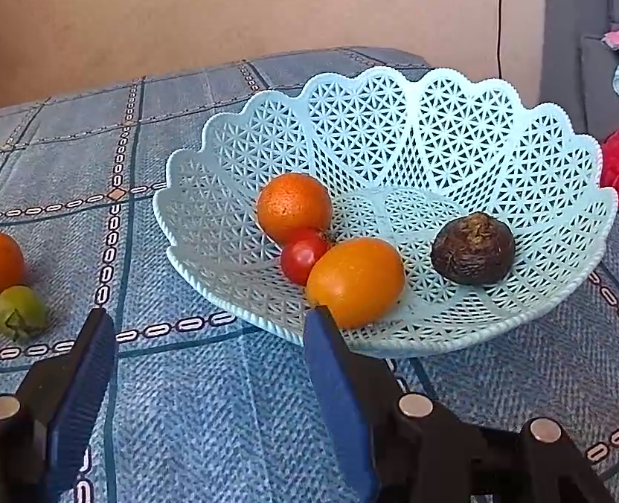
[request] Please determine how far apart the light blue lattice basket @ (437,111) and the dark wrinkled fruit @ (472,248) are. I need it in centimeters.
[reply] Looks like 12.2 centimeters.
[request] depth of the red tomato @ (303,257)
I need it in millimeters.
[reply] I'd say 215 millimeters.
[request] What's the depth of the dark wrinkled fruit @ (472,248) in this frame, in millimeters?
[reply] 198 millimeters or so.
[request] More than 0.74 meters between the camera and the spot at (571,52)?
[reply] Yes
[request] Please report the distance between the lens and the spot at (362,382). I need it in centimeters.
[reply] Around 9.2 centimeters.
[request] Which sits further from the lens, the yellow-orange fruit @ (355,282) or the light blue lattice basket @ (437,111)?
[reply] Farther: the light blue lattice basket
